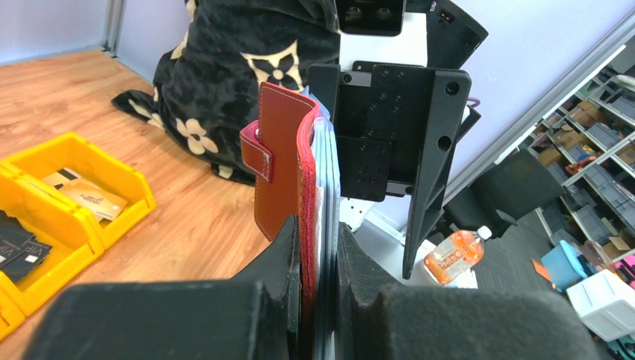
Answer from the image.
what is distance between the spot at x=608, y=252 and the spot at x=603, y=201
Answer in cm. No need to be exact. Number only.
70
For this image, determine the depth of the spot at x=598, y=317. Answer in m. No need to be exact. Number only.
2.94
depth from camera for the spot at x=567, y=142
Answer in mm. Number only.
5104
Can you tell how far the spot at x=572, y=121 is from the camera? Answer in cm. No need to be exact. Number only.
523
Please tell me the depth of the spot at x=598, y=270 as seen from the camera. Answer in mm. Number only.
3397
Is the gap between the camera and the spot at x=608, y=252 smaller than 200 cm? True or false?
false
